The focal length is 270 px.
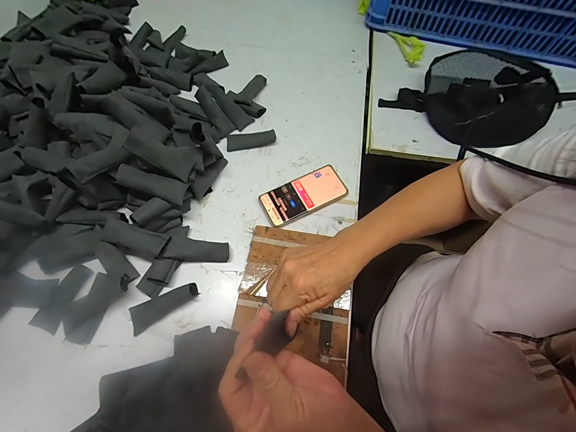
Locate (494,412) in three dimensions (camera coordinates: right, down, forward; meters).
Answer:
(0.157, 0.150, 0.203)

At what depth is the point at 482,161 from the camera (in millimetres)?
309

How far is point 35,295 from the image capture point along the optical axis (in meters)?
0.430

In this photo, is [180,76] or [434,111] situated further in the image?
[180,76]

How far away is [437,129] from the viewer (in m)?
0.581

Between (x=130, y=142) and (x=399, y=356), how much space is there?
19.44 inches

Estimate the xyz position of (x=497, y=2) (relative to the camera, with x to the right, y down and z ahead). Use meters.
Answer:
(0.451, -0.460, 0.575)

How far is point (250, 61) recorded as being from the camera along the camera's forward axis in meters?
0.686

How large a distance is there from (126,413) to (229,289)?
0.202m

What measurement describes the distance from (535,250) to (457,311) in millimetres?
89

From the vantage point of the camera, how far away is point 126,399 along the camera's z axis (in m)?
0.360

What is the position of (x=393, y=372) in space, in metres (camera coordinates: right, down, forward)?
(0.143, 0.212, 0.361)

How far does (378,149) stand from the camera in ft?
1.847

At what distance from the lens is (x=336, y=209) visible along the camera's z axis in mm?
510

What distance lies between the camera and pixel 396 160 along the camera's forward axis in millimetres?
581

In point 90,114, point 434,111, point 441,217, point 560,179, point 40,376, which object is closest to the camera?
point 560,179

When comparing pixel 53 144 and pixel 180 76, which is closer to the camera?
pixel 53 144

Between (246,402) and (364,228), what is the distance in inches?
7.98

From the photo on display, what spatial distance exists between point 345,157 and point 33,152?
1.957 ft

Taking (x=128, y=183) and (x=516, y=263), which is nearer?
(x=516, y=263)

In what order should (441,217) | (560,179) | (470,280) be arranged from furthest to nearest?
(441,217)
(470,280)
(560,179)

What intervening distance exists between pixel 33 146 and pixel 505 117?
90.8 cm

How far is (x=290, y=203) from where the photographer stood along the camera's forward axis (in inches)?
19.74
